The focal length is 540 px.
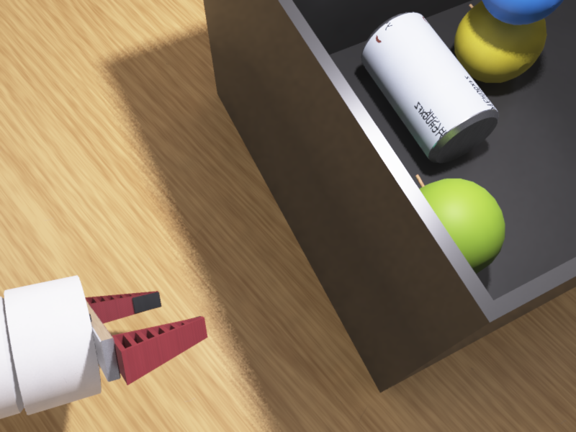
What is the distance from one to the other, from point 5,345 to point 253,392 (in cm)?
18.8

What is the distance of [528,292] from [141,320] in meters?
0.298

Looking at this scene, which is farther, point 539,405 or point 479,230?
point 539,405

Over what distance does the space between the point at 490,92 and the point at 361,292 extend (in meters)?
0.282

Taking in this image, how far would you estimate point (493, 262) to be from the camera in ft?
1.436

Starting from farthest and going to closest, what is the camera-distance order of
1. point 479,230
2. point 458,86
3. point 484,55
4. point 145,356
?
point 484,55, point 458,86, point 479,230, point 145,356

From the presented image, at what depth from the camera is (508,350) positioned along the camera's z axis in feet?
1.349

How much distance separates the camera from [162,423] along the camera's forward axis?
1.256 ft

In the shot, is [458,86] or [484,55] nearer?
[458,86]

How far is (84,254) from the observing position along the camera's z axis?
0.435 meters

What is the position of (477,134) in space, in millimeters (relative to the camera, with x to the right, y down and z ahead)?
(157, -68, 444)

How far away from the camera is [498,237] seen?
0.368 metres

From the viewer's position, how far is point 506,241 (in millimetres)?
446

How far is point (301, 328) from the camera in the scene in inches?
16.30

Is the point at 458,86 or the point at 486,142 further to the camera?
the point at 486,142

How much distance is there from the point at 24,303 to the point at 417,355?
20.3cm

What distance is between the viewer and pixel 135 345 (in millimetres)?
234

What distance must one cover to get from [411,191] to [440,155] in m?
0.246

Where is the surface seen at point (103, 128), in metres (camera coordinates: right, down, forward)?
(-0.167, -0.079, 0.485)

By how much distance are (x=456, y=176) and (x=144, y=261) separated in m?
0.276

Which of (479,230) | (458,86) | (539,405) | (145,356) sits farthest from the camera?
(458,86)

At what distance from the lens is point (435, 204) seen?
1.203 feet

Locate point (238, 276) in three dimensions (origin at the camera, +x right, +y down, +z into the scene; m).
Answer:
(-0.040, 0.049, 0.430)
